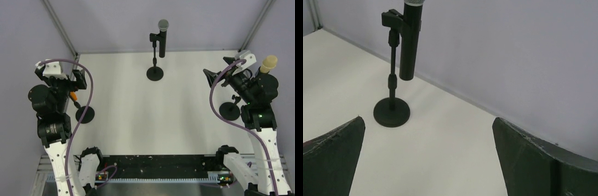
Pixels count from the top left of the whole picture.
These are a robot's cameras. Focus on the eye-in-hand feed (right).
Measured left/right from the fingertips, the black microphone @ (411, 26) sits 40 mm left.
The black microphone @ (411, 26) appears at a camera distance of 420 mm.
